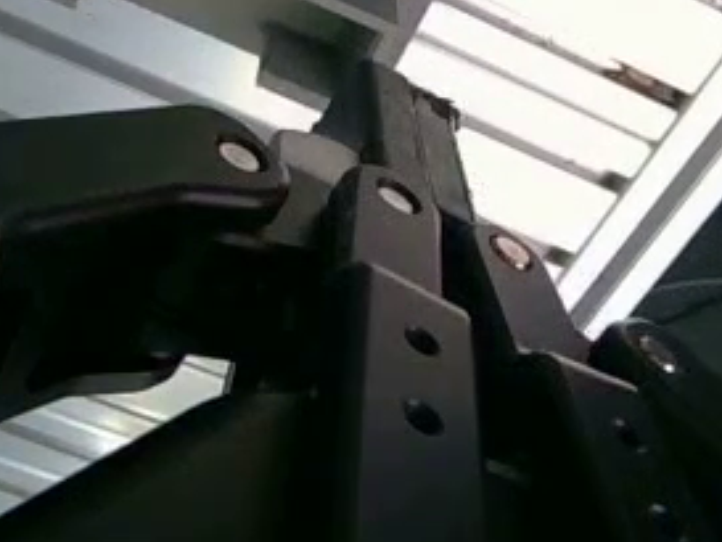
### I want to know how far the surface at 157,30 is from the camera.
14.3 inches

### Is the camera closer to the surface at 165,268 than to the surface at 712,101? (yes/no)
yes

### Report the depth value at the surface at 276,236.
4.3 inches

### How far back from the lens is the surface at 678,408?
4.4 inches

